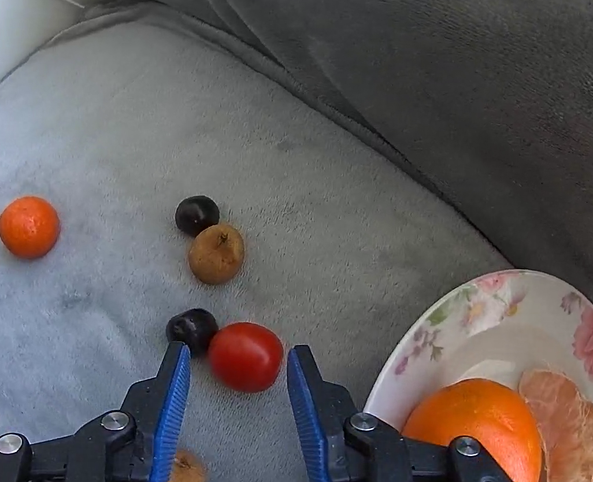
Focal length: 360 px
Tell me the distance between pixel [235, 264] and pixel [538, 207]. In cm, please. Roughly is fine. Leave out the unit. 16
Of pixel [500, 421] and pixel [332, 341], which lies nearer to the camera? pixel [500, 421]
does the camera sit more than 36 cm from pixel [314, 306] No.
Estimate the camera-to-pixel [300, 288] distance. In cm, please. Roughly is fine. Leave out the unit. 18
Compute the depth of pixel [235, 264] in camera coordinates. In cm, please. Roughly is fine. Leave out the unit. 17
